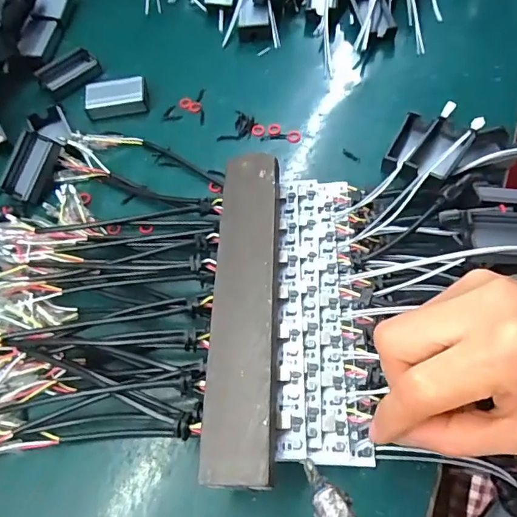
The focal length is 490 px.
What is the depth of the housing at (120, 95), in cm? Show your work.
Endpoints: (84, 103), (147, 93)
Actual size: about 5.3 cm
Size in pixels = sqrt((147 - 84)^2 + (103 - 93)^2) = 64 px
Depth = focal length * actual size / size in pixels = 490 * 5.3 / 64 = 40.6 cm
